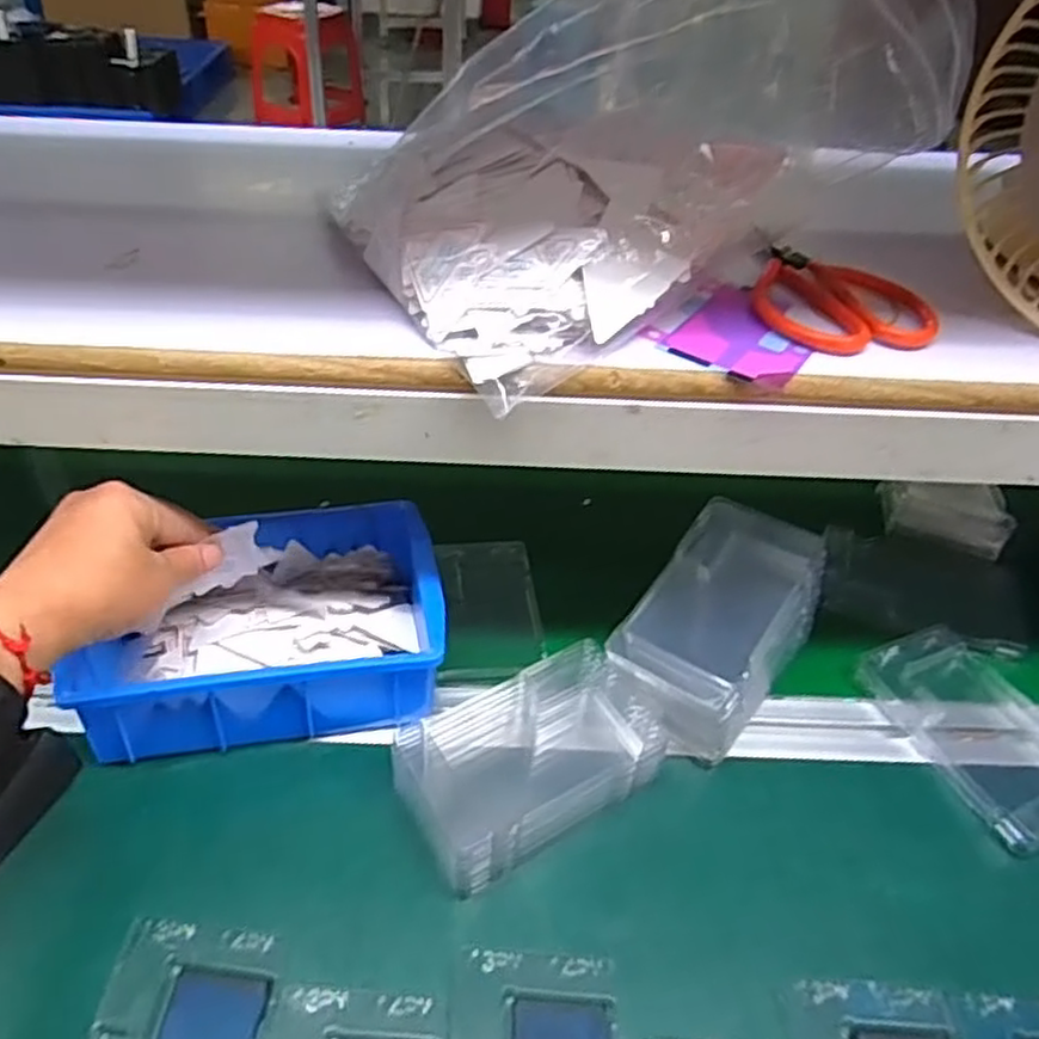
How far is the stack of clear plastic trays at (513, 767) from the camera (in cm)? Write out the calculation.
Edge pixels: (413, 818), (644, 693)
Physical size ≈ 14.0 cm
Size in the image = √((644 − 413)² + (818 − 693)²) = 263 px
Focal length ≈ 830 px
Distance = focal length × physical size / size in the image = 830 × 14.0 / 263 = 44.2 cm
